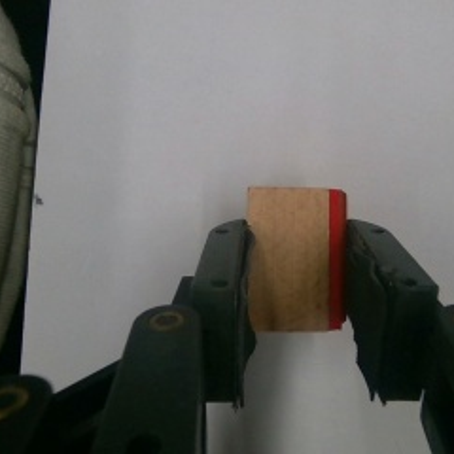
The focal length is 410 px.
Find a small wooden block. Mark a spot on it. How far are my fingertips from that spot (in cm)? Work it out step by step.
Where the fingertips would meet: at (294, 250), depth ≈ 11.2 cm
Small wooden block: at (294, 214), depth ≈ 9.2 cm
Ahead = object depth - fingertip depth = 9.2 - 11.2 = -2.0 cm
Right of the fingertips ≈ -0.2 cm
Down from the fingertips ≈ -0.9 cm
Distance = sqrt(ahead^2 + right^2 + down^2) = sqrt((-2.0)^2 + (-0.2)^2 + (-0.9)^2) = 2.2 cm
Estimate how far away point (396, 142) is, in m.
0.132
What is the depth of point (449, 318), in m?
0.068
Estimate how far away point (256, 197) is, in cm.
9.2
